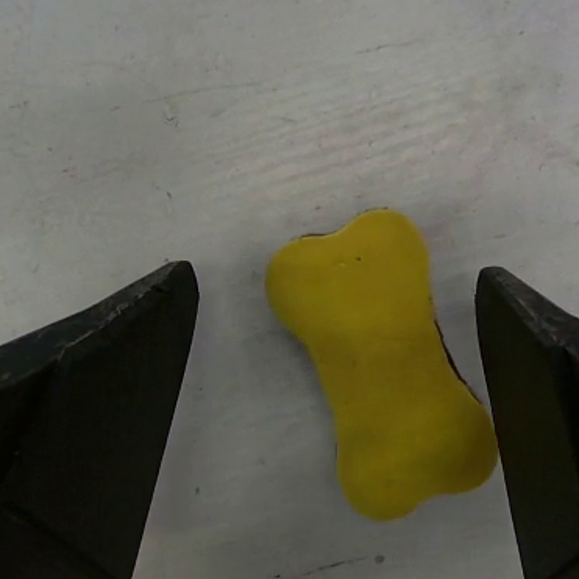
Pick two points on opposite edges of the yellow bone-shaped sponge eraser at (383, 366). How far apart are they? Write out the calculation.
Actual size ≈ 6.8 cm
Endpoints: (332, 234), (434, 496)
Size in pixels = √((434 - 332)² + (496 - 234)²) = 281 px
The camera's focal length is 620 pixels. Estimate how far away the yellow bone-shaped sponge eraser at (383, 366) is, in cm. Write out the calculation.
Distance from the camera = focal length × actual size / size in pixels = 620 × 6.8 / 281 = 15.0 cm
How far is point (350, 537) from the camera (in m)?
0.164
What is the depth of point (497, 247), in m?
0.165
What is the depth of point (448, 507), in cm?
16.4
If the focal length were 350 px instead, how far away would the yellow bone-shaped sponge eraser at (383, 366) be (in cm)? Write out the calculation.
Distance from the camera = focal length × actual size / size in pixels = 350 × 6.8 / 281 = 8.5 cm
